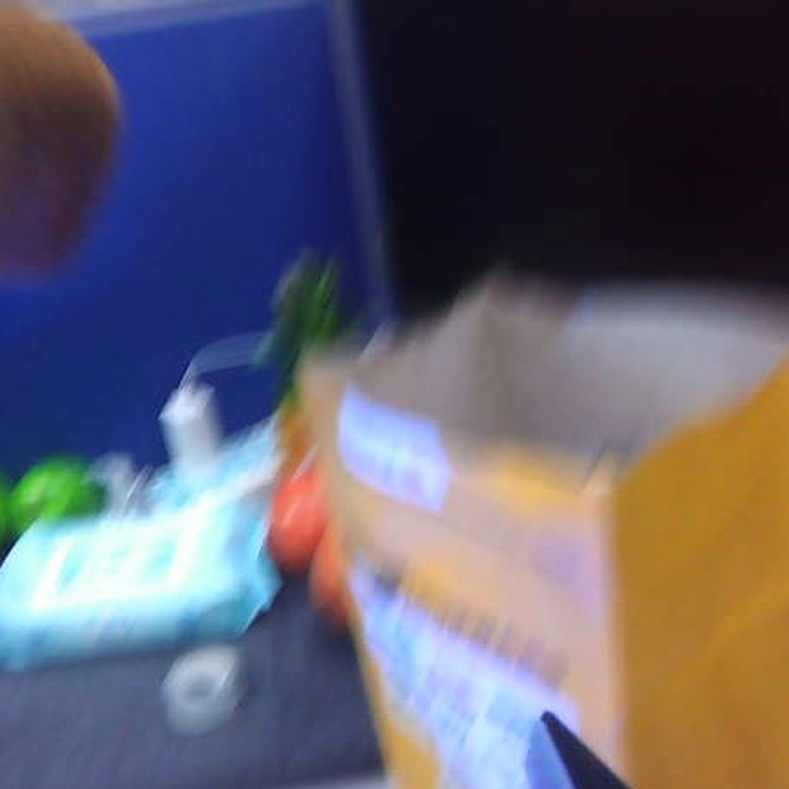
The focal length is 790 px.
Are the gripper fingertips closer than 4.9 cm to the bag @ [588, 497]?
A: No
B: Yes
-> A
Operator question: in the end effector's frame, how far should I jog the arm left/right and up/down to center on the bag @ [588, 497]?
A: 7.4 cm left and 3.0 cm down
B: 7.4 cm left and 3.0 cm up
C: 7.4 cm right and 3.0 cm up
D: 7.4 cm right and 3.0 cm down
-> D
